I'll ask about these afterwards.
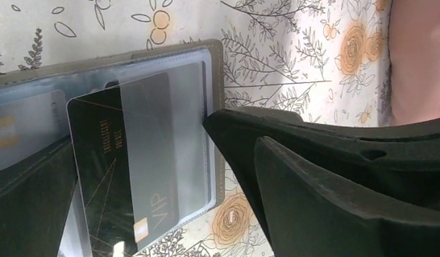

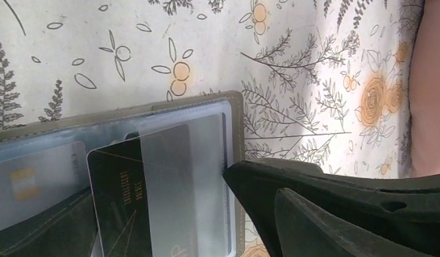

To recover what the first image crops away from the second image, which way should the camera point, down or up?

up

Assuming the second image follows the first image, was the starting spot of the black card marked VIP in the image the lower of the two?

no

